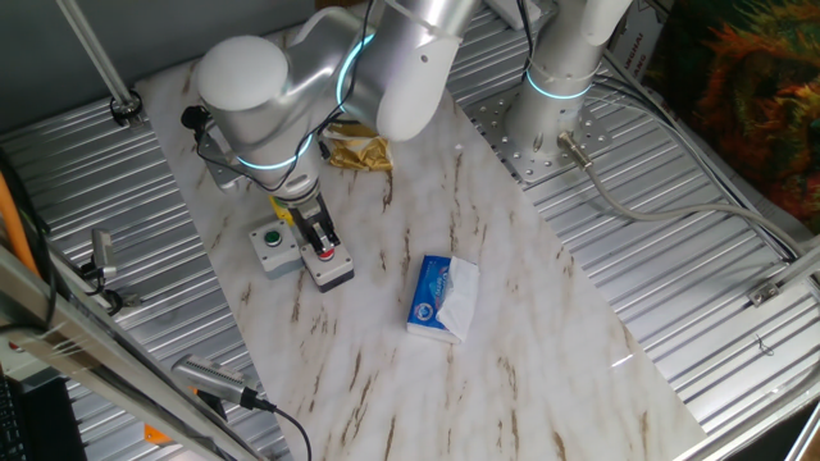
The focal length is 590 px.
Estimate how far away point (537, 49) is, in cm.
104.5
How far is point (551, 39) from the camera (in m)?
1.001
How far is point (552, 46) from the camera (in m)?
1.007
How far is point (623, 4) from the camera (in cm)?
93.0
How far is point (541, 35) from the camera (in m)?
1.026
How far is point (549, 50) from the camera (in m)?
1.018
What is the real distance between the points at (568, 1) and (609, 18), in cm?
7.3
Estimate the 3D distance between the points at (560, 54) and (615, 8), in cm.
11.8
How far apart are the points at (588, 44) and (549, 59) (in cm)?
7.6
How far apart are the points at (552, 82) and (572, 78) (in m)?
0.034
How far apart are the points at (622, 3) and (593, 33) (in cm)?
6.0
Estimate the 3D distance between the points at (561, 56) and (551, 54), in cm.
1.9
